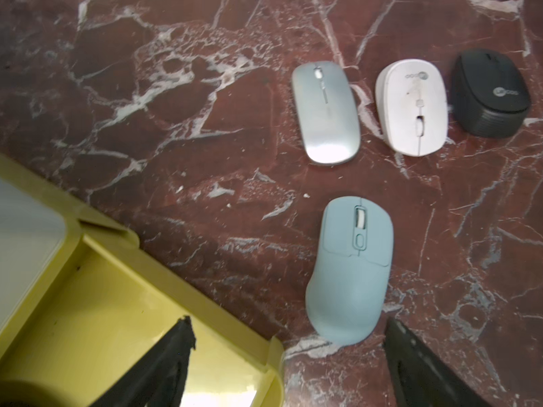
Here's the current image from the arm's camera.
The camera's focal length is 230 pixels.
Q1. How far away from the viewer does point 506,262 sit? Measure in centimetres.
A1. Approximately 18.6cm.

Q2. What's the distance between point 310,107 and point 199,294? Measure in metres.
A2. Approximately 0.185m.

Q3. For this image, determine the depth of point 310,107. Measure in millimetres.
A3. Approximately 215mm.

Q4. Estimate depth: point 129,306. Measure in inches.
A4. Approximately 8.1in.

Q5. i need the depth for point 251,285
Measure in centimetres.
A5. Approximately 20.3cm.

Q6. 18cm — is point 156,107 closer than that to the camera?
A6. No.

